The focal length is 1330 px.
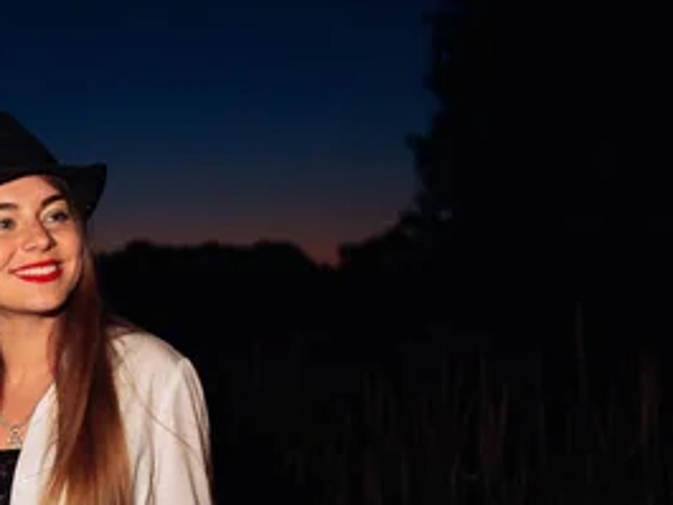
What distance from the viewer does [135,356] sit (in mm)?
2223

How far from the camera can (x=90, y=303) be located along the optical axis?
7.31 ft

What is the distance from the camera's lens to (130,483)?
6.95 feet

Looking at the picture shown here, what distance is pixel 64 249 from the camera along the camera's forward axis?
7.28ft

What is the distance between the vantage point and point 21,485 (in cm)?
210

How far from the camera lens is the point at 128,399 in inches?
85.9

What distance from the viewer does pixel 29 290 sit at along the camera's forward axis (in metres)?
2.18

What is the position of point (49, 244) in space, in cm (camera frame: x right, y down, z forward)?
(-48, -1, 219)

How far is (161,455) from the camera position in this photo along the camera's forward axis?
216 cm

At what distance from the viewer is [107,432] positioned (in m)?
2.11
